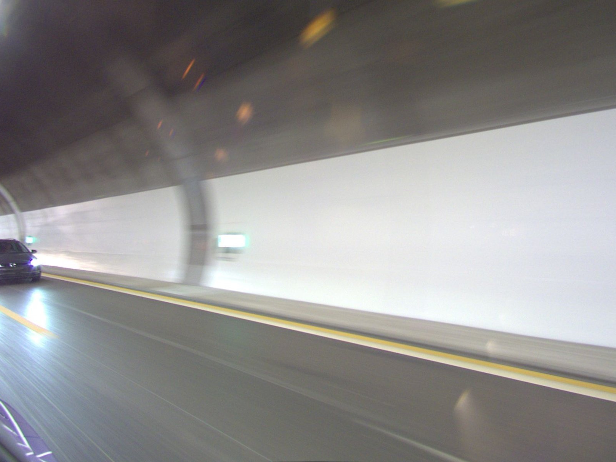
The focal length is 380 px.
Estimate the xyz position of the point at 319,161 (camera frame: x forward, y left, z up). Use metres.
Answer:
(8.10, -0.23, 1.44)

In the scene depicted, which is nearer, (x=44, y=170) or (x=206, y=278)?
(x=206, y=278)

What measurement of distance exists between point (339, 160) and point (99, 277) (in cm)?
1080

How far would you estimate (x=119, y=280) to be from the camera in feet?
42.5

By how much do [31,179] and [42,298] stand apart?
44.3ft

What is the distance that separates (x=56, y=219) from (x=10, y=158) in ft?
11.5

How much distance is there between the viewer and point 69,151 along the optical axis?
1527 centimetres

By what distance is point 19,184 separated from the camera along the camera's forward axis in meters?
22.0

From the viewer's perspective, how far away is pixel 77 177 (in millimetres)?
16528

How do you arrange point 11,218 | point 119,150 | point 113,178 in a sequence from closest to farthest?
point 119,150, point 113,178, point 11,218

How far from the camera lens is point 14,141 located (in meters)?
17.4

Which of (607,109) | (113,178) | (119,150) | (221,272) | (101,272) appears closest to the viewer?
(607,109)

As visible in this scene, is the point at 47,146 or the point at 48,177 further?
the point at 48,177

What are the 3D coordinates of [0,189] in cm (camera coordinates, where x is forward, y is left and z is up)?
(2447, 1925, 251)

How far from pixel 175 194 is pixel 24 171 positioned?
1276 centimetres

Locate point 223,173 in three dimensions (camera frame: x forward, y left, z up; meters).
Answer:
(10.33, 2.26, 1.50)

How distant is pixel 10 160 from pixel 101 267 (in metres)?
8.86

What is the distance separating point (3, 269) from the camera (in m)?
13.9

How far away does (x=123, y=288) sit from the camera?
11230 millimetres

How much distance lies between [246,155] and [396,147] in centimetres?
408

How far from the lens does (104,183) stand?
15.3m

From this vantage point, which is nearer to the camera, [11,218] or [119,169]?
[119,169]

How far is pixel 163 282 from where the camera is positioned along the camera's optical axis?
12.6m
